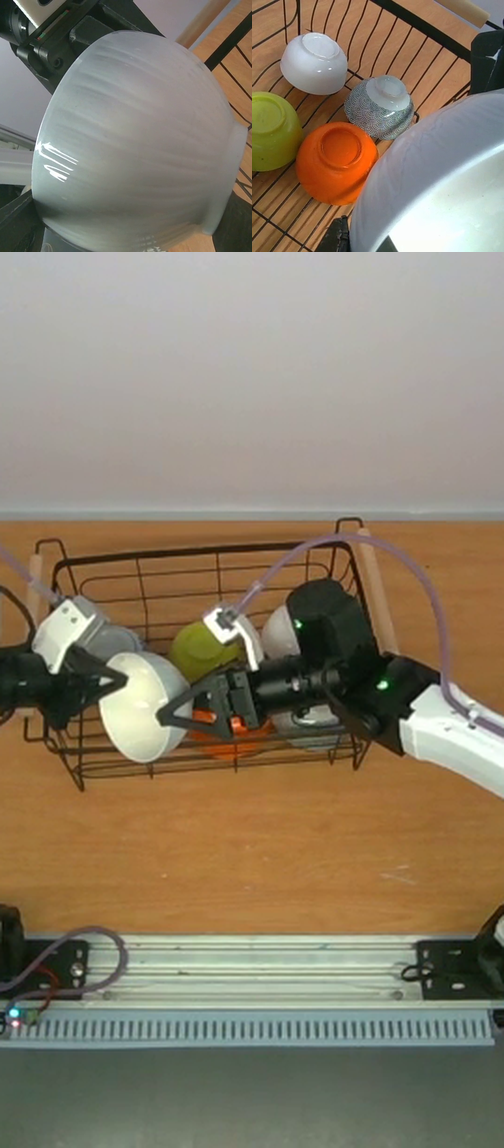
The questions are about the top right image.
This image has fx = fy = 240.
The smooth white bowl at x=315, y=61 — how wide is it in reality, in meters? -> 0.102 metres.
What's the camera depth reading for the matt yellow-green bowl at x=259, y=129, in meters? -> 0.289 metres.
Work out how far the glossy orange bowl at x=336, y=161 is from the camera's viewpoint. Report lengths in meters. -> 0.284 metres.
What's the camera depth reading for the smooth white bowl at x=315, y=61, in meters? -> 0.353 metres.
